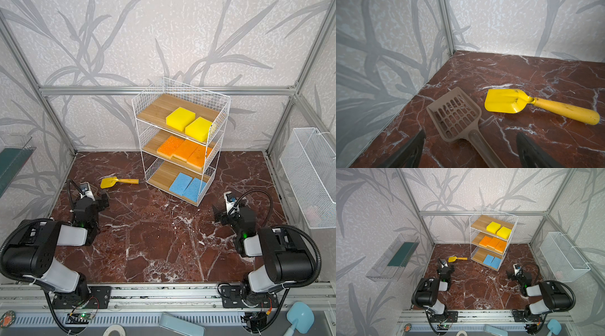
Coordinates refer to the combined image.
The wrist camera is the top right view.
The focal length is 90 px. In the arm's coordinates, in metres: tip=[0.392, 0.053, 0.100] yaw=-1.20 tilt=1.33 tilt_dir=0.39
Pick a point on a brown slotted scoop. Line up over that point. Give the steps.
Brown slotted scoop: at (455, 115)
Where the gripper would land: (474, 162)
Gap right in the picture ~ -0.040 m
Gap up in the picture ~ 0.083 m
Picture right, in the arm's axes = (cos(yaw), sin(yaw)) = (cos(-1.20), sin(-1.20)) = (0.362, -0.932)
Picture up, in the arm's axes = (-sin(yaw), cos(yaw)) = (0.932, 0.362)
Move = gap right * picture right + gap up * picture up = -0.040 * (0.362, -0.932) + 0.083 * (0.932, 0.362) = (0.063, 0.067) m
Goal = tip + move = (0.392, 0.053) + (0.063, 0.067) = (0.455, 0.120) m
Distance to move = sqrt(0.063**2 + 0.067**2) = 0.092 m
Lined up to begin with (within 0.02 m)? 0.092 >= 0.02, so no
